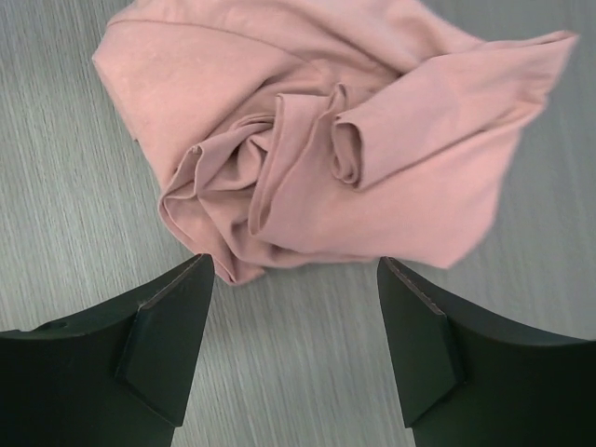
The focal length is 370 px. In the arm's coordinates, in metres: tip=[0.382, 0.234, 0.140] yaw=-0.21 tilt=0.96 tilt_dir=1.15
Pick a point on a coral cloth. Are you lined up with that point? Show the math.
Coral cloth: pixel (309, 130)
Where the gripper would land, going straight down: (253, 257)
Offset right in the image: about 0.030 m
Offset up in the image: about 0.079 m
Image right, in the arm's axes = (cos(yaw), sin(yaw)) = (cos(-0.21), sin(-0.21)) = (0.978, -0.208)
Image up, in the arm's axes = (-sin(yaw), cos(yaw)) = (0.208, 0.978)
Move = offset right * image right + offset up * image up = 0.030 * (0.978, -0.208) + 0.079 * (0.208, 0.978) = (0.046, 0.071) m
Goal = tip + move = (0.382, 0.234) + (0.046, 0.071) = (0.428, 0.305) m
Length of the move = sqrt(0.046^2 + 0.071^2) = 0.085 m
Lined up (within 0.02 m)? 0.085 >= 0.02, so no
